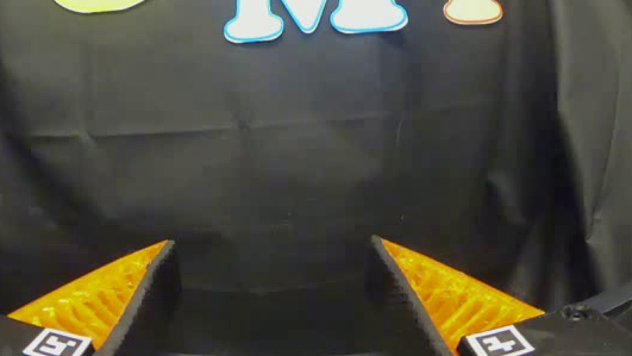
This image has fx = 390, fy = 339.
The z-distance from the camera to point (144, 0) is six hundred twenty-eight millimetres.
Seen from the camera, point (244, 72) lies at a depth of six hundred eighty-two millimetres.
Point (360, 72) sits seven hundred five millimetres from the camera.
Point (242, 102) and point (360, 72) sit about two hundred thirty-two millimetres from each other.
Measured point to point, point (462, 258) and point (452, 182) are two hundred twenty-four millimetres apart.
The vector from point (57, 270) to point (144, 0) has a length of six hundred eighty-three millimetres.
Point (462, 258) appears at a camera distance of eight hundred sixty-three millimetres.
